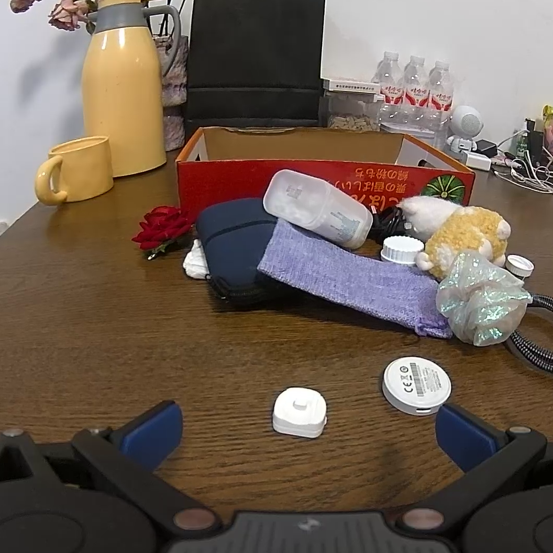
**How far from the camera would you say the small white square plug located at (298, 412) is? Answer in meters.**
Roughly 0.196 m from the viewpoint.

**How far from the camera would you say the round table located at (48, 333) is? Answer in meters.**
Roughly 0.242 m from the viewpoint.

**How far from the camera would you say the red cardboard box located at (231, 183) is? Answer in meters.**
Roughly 0.368 m from the viewpoint.

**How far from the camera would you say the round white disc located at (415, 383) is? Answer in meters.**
Roughly 0.216 m from the viewpoint.

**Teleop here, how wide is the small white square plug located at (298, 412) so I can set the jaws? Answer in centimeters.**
Maybe 2.8 cm.

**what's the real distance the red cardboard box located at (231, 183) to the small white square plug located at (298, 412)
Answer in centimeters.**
Best guess: 26.1 cm.

